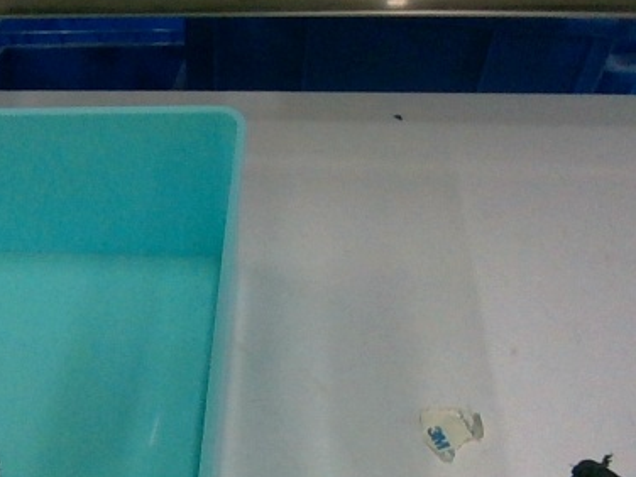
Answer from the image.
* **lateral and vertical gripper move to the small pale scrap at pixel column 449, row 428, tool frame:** 9.7 cm to the right, then 13.5 cm down
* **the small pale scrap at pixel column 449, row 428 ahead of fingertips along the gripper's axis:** 17.5 cm
